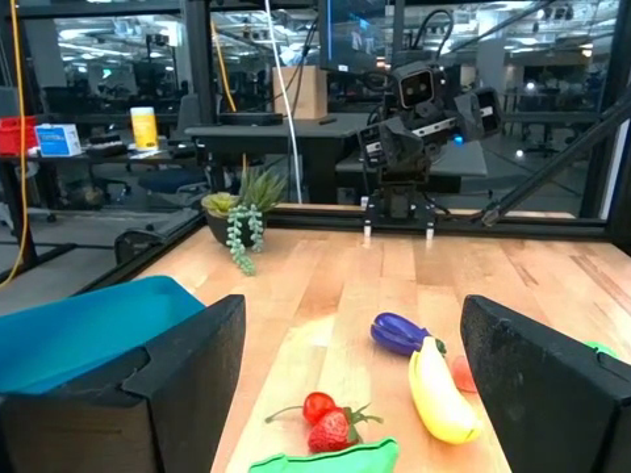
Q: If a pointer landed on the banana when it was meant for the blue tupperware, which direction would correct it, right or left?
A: Left.
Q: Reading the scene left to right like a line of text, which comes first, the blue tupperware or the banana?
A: The blue tupperware.
